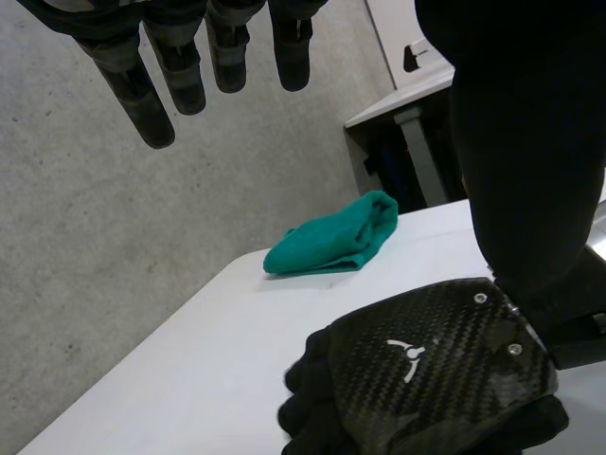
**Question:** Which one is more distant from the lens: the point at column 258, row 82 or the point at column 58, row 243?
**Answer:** The point at column 258, row 82.

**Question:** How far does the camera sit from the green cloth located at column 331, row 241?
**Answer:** 609 mm.

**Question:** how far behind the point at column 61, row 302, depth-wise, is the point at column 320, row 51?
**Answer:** 1075 mm.

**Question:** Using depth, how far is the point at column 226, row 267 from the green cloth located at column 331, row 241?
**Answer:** 402 mm.

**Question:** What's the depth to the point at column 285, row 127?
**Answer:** 1311 mm.

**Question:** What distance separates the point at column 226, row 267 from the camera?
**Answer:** 924 mm.

